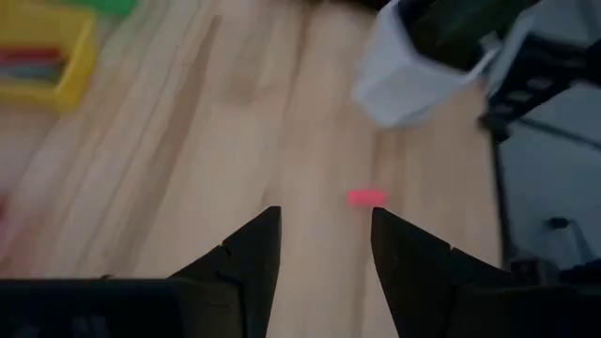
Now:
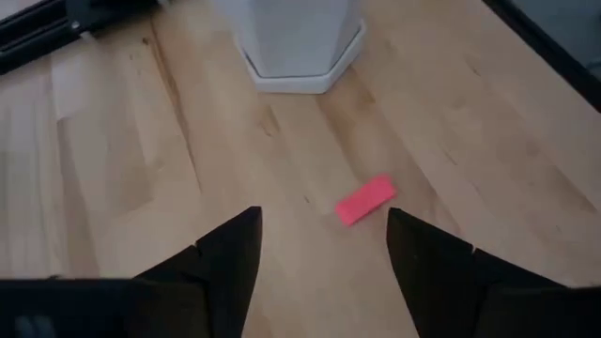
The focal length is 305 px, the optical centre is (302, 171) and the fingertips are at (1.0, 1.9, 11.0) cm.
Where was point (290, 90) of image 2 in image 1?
[368, 112]
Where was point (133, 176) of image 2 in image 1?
[246, 84]
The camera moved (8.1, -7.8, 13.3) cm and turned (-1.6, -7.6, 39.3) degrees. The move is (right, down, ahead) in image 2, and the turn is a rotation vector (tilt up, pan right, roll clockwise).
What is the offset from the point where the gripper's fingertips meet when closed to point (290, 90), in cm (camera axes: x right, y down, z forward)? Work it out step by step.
Same point in image 1: (368, 112)
Lens distortion: small
Without the rotation = (368, 112) rotated by (1.6, 7.6, -39.3) degrees = (351, 59)
Shift in x = 351 - 290 = 61 px
Pixels from centre = 351 - 302 = 49 px
Depth = (focal length * move right - pixels from centre * move ahead) / shift = (305 * 8.1 - 49 * 13.3) / 61 = (2470.5 - 651.7) / 61 = 1818.8 / 61 = 29.8 cm
Right of the camera = (x - centre x) * depth / focal length = (290 - 302) * 29.8 / 305 = -1.2 cm
Down from the camera = (y - centre y) * depth / focal length = (90 - 171) * 29.8 / 305 = -7.9 cm
Offset = (right, down, depth) - fingertips = (-1.2, -7.9, 29.8) - (1.0, 1.9, 11.0) = (-2.2, -9.8, 18.8) cm
Is that point where the fingertips would close? no
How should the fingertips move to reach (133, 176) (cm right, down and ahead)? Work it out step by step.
Same point in image 1: (246, 84)
Lens distortion: small
Without the rotation = (246, 84) rotated by (1.6, 7.6, -39.3) degrees = (240, 119)
Shift in x = 240 - 133 = 107 px
Pixels from centre = 240 - 302 = -62 px
Depth = (focal length * move right - pixels from centre * move ahead) / shift = (305 * 8.1 - (-62) * 13.3) / 107 = (2470.5 - (-824.6)) / 107 = 3295.1 / 107 = 30.8 cm
Right of the camera = (x - centre x) * depth / focal length = (133 - 302) * 30.8 / 305 = -17.1 cm
Down from the camera = (y - centre y) * depth / focal length = (176 - 171) * 30.8 / 305 = 0.5 cm
Offset = (right, down, depth) - fingertips = (-17.1, 0.5, 30.8) - (1.0, 1.9, 11.0) = (-18.1, -1.4, 19.8) cm
Is that point where the fingertips would close? no
